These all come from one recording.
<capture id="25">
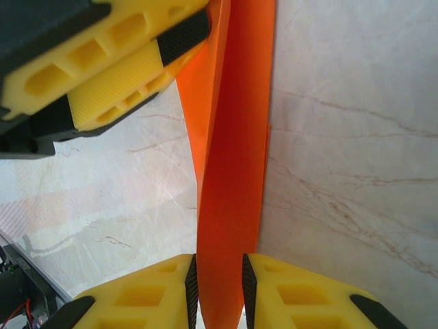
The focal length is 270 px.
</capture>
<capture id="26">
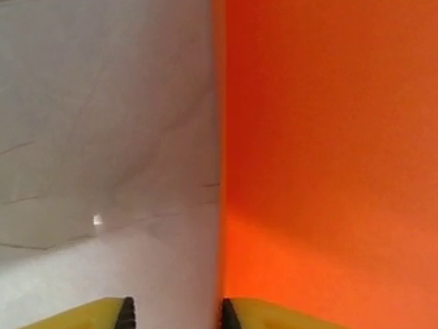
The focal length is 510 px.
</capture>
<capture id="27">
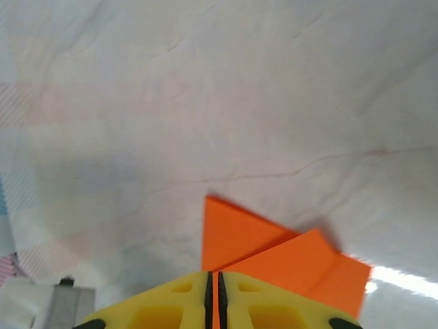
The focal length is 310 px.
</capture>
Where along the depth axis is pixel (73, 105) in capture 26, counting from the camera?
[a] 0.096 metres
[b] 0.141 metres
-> a
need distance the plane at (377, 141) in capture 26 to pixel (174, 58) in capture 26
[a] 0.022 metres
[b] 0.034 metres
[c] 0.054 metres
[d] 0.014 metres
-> c
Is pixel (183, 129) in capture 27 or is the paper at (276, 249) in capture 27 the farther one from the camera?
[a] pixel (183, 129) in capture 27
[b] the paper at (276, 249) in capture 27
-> a
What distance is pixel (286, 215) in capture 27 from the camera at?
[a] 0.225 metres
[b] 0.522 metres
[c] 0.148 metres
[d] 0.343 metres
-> c
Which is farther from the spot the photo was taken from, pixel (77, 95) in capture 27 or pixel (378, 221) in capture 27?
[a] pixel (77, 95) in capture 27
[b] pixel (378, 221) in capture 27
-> a
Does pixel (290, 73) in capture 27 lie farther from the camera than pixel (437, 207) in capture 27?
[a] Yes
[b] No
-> a
